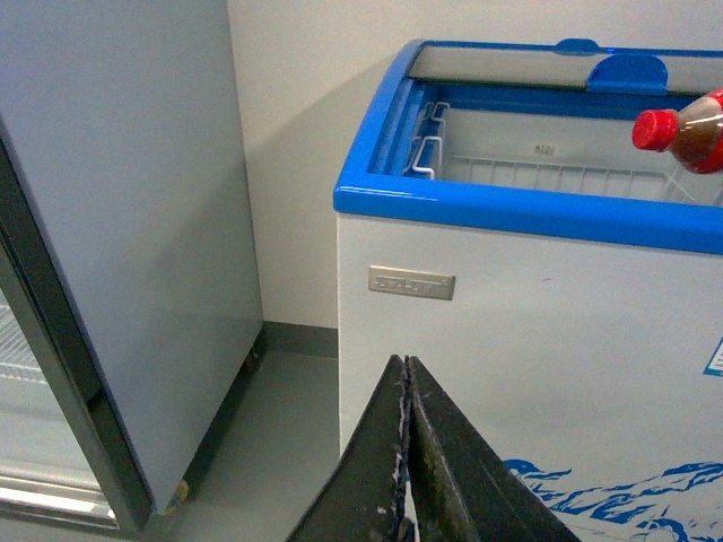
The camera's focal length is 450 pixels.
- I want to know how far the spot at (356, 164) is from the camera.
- roughly 0.362 meters
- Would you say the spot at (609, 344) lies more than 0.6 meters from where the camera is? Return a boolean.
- false
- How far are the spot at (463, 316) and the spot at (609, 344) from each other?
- roughly 0.119 meters
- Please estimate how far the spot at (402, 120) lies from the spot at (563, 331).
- roughly 0.254 meters
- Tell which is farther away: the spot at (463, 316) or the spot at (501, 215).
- the spot at (463, 316)
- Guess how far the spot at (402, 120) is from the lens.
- roughly 0.456 meters
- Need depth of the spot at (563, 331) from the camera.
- roughly 0.364 meters
